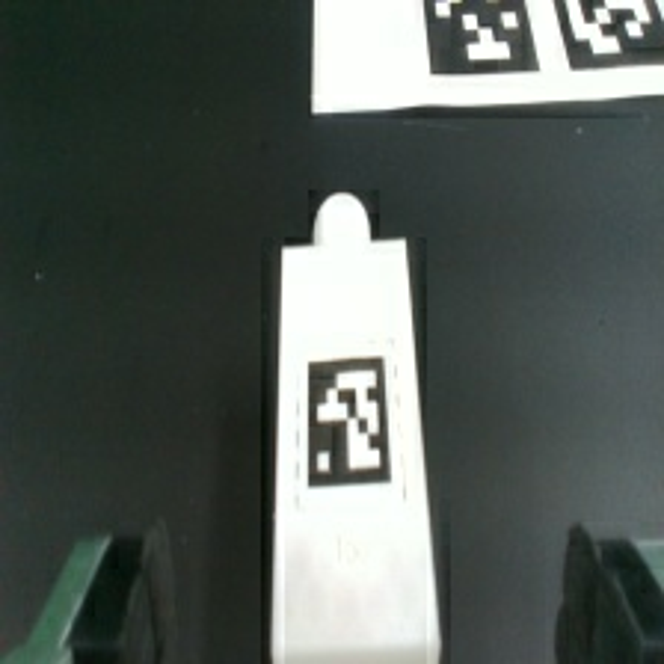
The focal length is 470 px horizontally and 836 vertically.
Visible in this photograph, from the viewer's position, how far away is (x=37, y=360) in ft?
0.526

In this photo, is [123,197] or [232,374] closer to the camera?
[232,374]

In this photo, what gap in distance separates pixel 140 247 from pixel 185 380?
0.132 feet

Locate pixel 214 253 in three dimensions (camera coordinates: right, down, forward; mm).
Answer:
(-45, -15, 174)

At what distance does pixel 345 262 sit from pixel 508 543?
6.6 centimetres

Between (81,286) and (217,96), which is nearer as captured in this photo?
(81,286)

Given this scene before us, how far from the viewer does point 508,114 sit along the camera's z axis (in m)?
0.194

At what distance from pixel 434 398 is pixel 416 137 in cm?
6.9

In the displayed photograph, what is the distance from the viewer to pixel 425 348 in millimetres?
158

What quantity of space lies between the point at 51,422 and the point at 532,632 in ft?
0.494

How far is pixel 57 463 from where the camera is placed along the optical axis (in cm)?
14.7

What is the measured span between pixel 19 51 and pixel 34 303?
0.298 feet

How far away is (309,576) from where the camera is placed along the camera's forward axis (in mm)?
99

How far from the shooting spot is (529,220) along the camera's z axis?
0.175 metres

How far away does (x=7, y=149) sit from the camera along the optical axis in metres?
0.195

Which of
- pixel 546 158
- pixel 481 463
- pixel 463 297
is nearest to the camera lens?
pixel 481 463

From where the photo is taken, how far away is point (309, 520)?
0.103m

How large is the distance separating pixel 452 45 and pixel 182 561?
0.162 meters

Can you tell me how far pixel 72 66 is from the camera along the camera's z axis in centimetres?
21.1

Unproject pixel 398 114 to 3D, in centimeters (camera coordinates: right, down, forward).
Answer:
(2.6, -5.0, 19.6)

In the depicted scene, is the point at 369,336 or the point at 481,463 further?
the point at 481,463

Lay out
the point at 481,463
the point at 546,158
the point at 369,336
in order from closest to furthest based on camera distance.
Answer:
the point at 369,336 < the point at 481,463 < the point at 546,158

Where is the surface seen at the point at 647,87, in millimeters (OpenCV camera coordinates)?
(130, -56, 196)
